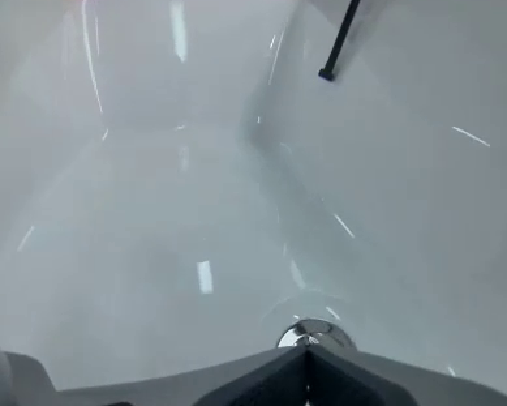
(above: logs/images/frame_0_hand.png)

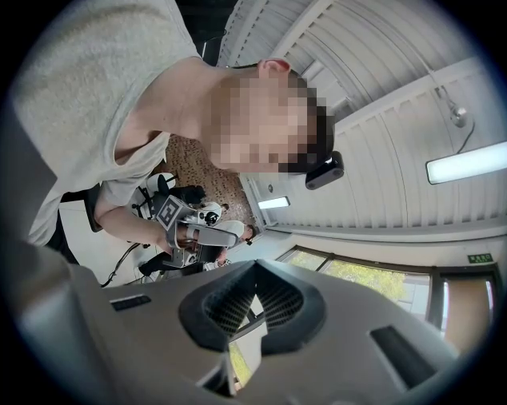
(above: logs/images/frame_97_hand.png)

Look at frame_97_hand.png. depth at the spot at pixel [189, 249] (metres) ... 0.236
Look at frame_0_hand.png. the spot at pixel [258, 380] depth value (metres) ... 0.055
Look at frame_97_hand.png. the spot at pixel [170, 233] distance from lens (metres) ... 0.216
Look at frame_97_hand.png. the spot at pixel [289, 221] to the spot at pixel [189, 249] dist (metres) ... 2.974
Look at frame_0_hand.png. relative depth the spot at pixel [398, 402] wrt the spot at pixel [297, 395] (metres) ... -0.036
